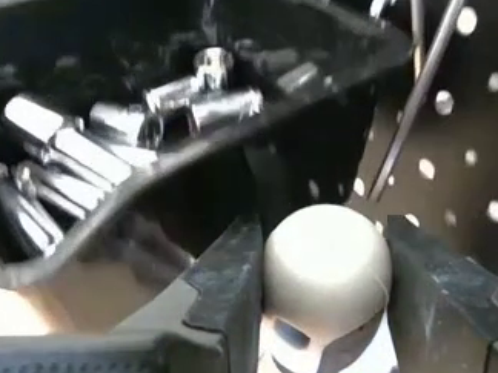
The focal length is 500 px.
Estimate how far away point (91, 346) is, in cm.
3.5
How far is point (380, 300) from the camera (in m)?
0.091
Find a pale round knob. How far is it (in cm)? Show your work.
Pixel: (326, 255)
Opposite edges: (288, 216), (356, 327)
Apparent span = √((356 - 288)² + (327 - 216)²) = 130 px
Actual span ≈ 2.4 cm
Distance = focal length · actual span / apparent span = 500 · 2.4 / 130 = 9.2 cm
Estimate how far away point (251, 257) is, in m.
0.083
